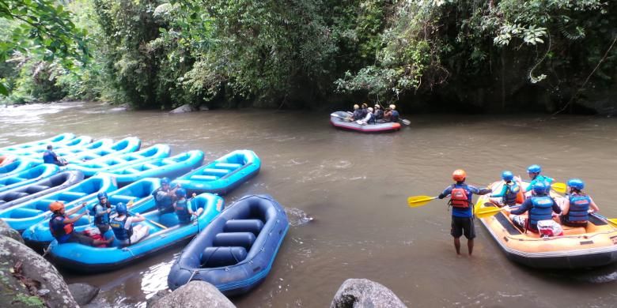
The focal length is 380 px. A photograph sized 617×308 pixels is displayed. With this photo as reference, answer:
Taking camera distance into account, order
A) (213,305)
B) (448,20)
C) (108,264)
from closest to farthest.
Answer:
1. (213,305)
2. (108,264)
3. (448,20)

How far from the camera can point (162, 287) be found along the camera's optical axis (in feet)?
16.3

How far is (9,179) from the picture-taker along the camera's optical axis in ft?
26.9

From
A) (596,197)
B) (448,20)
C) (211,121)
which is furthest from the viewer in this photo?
(211,121)

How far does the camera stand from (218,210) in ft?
21.7

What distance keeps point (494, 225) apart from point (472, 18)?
7.62 meters

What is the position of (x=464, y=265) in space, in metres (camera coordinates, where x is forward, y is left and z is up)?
(4.96, -2.04, -1.46)

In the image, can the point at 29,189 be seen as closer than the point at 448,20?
Yes

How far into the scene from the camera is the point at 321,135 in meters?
12.8

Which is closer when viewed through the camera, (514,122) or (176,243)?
(176,243)

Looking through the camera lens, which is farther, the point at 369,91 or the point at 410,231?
the point at 369,91

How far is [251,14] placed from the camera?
38.9 ft

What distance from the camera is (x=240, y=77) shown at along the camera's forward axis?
49.4ft

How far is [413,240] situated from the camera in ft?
18.6

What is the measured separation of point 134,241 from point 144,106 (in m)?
18.8

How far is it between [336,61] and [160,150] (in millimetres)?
8009

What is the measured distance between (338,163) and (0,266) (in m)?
7.42

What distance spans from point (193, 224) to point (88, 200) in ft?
7.50

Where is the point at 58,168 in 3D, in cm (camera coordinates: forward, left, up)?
(866, 571, -33)

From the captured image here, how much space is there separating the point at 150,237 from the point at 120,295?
1.00 metres

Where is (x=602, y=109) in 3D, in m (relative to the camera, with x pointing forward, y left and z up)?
(11.92, -9.23, 1.40)

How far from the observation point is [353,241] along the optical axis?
5781 millimetres

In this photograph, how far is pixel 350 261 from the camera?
527cm
